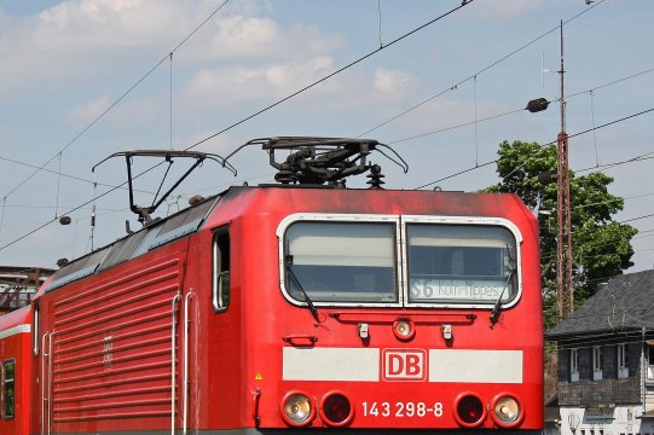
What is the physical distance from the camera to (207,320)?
12.4 m

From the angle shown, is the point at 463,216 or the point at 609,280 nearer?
the point at 463,216

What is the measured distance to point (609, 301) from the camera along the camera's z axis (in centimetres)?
5799

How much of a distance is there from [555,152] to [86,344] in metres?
56.2

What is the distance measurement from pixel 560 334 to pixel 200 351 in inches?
1803

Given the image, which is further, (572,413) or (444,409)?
(572,413)

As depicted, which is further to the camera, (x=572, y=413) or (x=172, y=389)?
(x=572, y=413)

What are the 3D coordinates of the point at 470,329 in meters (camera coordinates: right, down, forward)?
(1.20, 0.93, 12.04)

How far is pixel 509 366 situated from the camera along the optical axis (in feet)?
39.7

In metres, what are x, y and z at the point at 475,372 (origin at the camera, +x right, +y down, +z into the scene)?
(1.23, 1.29, 11.97)

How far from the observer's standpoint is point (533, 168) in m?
70.1

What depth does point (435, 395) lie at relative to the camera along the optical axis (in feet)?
38.7

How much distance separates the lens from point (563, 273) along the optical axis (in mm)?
58214

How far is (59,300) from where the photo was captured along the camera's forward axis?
18.2 meters

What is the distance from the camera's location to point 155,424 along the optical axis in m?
13.7

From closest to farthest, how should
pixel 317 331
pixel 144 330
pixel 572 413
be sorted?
pixel 317 331, pixel 144 330, pixel 572 413

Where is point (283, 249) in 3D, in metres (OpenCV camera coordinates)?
(-0.35, 0.26, 11.71)

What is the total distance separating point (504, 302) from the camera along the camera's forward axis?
12188 millimetres

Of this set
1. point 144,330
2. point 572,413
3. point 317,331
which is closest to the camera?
point 317,331

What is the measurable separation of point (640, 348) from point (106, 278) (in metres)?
40.5

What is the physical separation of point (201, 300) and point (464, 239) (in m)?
2.34

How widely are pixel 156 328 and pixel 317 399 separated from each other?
283 centimetres

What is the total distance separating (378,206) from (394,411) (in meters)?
1.74
